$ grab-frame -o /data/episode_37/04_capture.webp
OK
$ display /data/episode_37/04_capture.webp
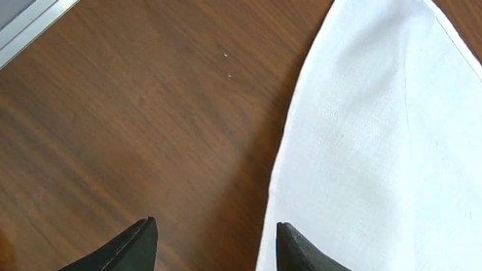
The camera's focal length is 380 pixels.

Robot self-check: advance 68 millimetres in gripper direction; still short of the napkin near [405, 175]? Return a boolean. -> true
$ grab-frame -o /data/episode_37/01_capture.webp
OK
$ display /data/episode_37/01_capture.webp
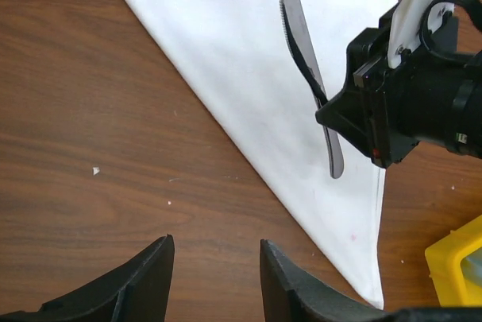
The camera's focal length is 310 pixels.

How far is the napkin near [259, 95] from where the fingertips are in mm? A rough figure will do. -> 273 millimetres
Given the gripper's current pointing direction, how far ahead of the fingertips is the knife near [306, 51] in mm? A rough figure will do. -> 189 millimetres
